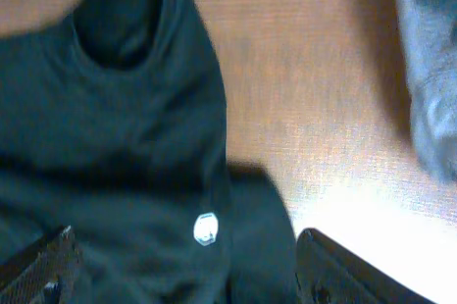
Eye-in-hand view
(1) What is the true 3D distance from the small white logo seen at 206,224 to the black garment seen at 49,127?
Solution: roughly 179 millimetres
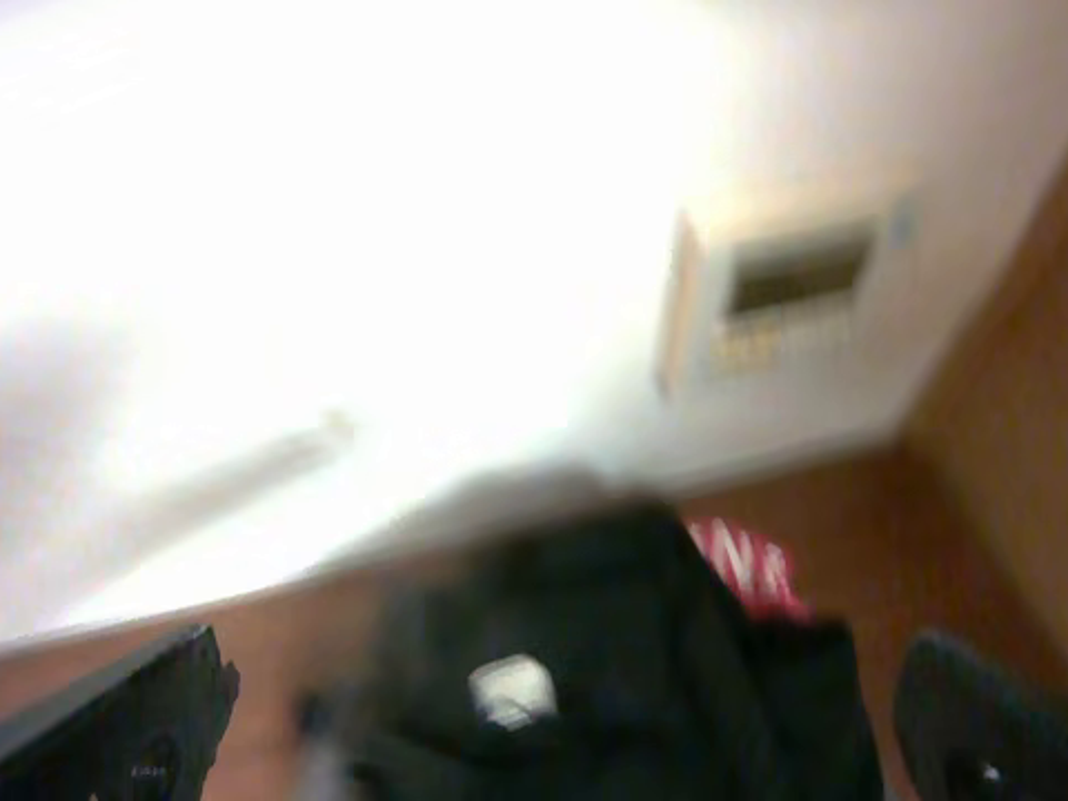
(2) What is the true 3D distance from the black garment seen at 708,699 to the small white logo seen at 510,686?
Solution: roughly 96 millimetres
